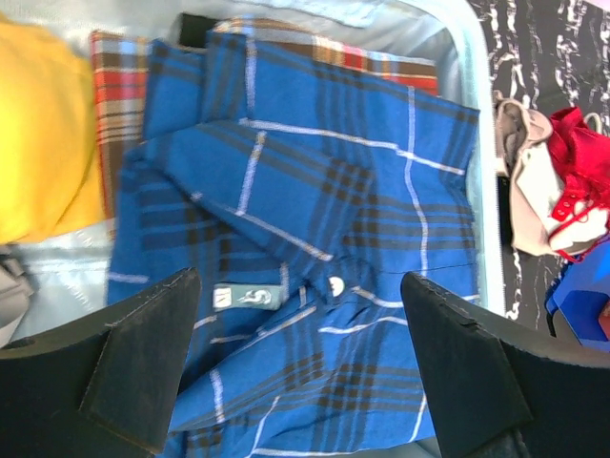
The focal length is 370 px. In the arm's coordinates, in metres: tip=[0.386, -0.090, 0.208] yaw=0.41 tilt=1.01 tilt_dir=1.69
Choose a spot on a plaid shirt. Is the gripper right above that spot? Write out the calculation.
Plaid shirt: at (315, 172)
Where the gripper would land: (256, 275)
Offset right in the picture ≈ 0.031 m
Offset up in the picture ≈ 0.059 m
Picture right, in the arm's axes = (cos(yaw), sin(yaw)) = (cos(0.41), sin(0.41)) = (0.917, 0.399)
Picture up, in the arm's axes = (-sin(yaw), cos(yaw)) = (-0.399, 0.917)
Move = offset right * picture right + offset up * picture up = 0.031 * (0.917, 0.399) + 0.059 * (-0.399, 0.917) = (0.005, 0.066) m
New position = tip + move = (0.386, -0.090) + (0.005, 0.066) = (0.391, -0.024) m
Distance to move = sqrt(0.005^2 + 0.066^2) = 0.066 m
Lined up (within 0.02 m)? 0.066 >= 0.02, so no
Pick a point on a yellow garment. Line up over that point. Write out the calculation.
Yellow garment: at (50, 157)
Where the gripper would land: (256, 275)
Offset right in the picture ≈ -0.113 m
Offset up in the picture ≈ 0.070 m
Picture right, in the arm's axes = (cos(yaw), sin(yaw)) = (cos(0.41), sin(0.41)) = (0.917, 0.399)
Picture up, in the arm's axes = (-sin(yaw), cos(yaw)) = (-0.399, 0.917)
Move = offset right * picture right + offset up * picture up = -0.113 * (0.917, 0.399) + 0.070 * (-0.399, 0.917) = (-0.132, 0.019) m
New position = tip + move = (0.386, -0.090) + (-0.132, 0.019) = (0.254, -0.071) m
Distance to move = sqrt((-0.132)^2 + 0.019^2) = 0.133 m
Lined up to begin with (within 0.02 m)? 0.133 >= 0.02, so no
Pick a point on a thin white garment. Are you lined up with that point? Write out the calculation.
Thin white garment: at (540, 185)
Where the gripper would land: (256, 275)
Offset right in the picture ≈ 0.381 m
Offset up in the picture ≈ 0.104 m
Picture right, in the arm's axes = (cos(yaw), sin(yaw)) = (cos(0.41), sin(0.41)) = (0.917, 0.399)
Picture up, in the arm's axes = (-sin(yaw), cos(yaw)) = (-0.399, 0.917)
Move = offset right * picture right + offset up * picture up = 0.381 * (0.917, 0.399) + 0.104 * (-0.399, 0.917) = (0.308, 0.247) m
New position = tip + move = (0.386, -0.090) + (0.308, 0.247) = (0.694, 0.157) m
Distance to move = sqrt(0.308^2 + 0.247^2) = 0.395 m
Lined up (within 0.02 m)? 0.395 >= 0.02, so no
